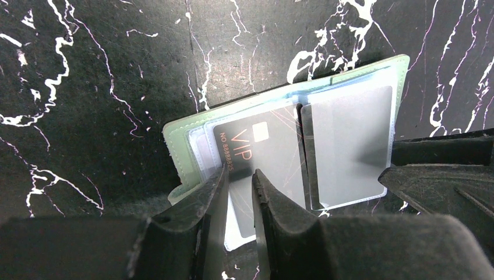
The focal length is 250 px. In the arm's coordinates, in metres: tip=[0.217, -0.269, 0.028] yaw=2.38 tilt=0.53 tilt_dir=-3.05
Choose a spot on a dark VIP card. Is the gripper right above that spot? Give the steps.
Dark VIP card: pixel (258, 139)
Spot straight below the gripper: (236, 169)
Error right in the image ≈ 0.013 m
Error up in the image ≈ 0.018 m
Image right, in the arm's axes = (cos(yaw), sin(yaw)) = (cos(2.38), sin(2.38)) = (-0.724, 0.690)
Image up, in the arm's axes = (-sin(yaw), cos(yaw)) = (-0.690, -0.724)
Move = error right × image right + error up × image up = 0.013 × (-0.724, 0.690) + 0.018 × (-0.690, -0.724) = (-0.022, -0.004) m
Target = tip + move = (0.217, -0.269) + (-0.022, -0.004) = (0.195, -0.273) m
Distance to move = √((-0.022)² + (-0.004)²) = 0.022 m
Lined up (within 0.02 m)? 0.022 ≥ 0.02, so no
